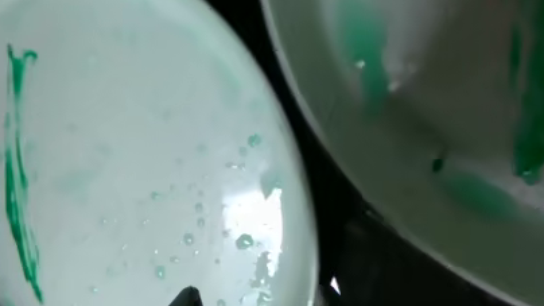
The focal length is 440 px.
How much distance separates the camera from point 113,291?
0.168 meters

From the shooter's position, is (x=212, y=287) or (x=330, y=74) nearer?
(x=330, y=74)

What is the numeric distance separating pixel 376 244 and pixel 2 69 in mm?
149

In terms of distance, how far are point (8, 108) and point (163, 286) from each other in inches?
3.61

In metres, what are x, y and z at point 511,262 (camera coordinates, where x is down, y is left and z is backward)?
(0.028, -0.061, -0.113)

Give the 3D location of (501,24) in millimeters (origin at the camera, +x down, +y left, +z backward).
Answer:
(-31, -55, -108)

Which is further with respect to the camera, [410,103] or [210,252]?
[210,252]

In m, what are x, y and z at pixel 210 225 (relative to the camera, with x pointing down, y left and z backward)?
(0.025, 0.021, -0.148)

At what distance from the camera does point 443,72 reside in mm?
114

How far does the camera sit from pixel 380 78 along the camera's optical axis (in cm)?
11.8

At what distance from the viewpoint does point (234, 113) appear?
135mm

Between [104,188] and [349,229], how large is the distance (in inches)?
3.55

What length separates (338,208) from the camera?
0.132m

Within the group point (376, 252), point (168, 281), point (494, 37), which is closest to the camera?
point (494, 37)

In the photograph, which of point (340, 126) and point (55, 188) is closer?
point (340, 126)

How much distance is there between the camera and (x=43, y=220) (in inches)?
6.78

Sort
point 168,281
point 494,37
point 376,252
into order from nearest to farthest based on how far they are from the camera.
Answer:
point 494,37 < point 376,252 < point 168,281

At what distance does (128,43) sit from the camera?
141 mm

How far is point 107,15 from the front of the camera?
0.464 ft

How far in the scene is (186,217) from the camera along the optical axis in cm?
15.0

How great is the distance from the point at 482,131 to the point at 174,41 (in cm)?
9.2

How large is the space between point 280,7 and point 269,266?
8.1 cm

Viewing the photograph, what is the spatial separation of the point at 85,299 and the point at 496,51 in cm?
17.0
